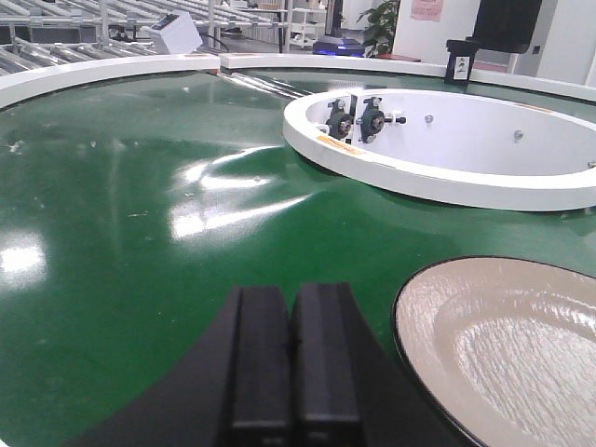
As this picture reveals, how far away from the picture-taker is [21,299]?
0.351 m

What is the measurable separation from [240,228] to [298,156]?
251 millimetres

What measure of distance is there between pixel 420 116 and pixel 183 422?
108.7cm

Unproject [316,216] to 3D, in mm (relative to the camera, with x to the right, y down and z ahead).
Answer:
(37, 13, 517)

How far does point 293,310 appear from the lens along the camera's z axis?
105mm

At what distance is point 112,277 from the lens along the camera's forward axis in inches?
15.18

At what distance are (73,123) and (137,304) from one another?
519 millimetres

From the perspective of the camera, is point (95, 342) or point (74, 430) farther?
point (95, 342)

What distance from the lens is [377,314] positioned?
14.48 inches

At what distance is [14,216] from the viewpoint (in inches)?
18.38

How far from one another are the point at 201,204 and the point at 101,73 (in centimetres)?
67.1

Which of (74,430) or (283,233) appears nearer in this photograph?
(74,430)

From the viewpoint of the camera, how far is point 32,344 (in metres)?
0.310

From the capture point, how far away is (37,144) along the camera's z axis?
2.174 feet

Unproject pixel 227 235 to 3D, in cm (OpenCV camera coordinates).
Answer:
(-5.6, 3.0, 46.4)

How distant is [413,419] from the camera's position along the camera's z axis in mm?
72

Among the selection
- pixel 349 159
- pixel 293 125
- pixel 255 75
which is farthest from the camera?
pixel 255 75

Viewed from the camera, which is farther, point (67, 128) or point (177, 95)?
point (177, 95)

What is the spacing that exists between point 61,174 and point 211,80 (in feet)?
2.182

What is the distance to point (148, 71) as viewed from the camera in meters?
1.151

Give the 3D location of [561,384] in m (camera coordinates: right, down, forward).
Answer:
(0.170, 0.110, 0.283)

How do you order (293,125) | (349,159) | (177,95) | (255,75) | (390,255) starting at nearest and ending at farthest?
(390,255)
(349,159)
(293,125)
(177,95)
(255,75)

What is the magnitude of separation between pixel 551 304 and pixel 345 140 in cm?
72.3
